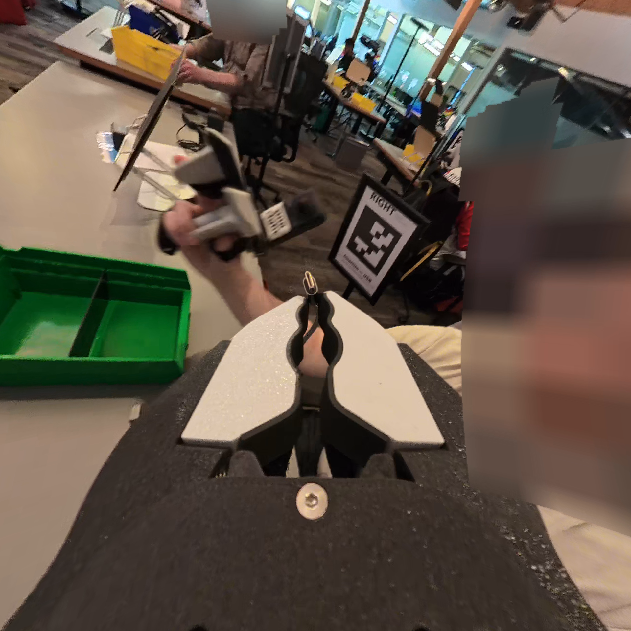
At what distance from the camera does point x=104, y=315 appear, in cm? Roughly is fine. 52
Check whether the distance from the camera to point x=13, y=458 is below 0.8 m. Yes.
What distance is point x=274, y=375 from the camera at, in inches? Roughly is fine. 3
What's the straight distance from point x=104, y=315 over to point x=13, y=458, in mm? 251
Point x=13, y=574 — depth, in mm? 295
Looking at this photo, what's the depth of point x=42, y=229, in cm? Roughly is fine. 62
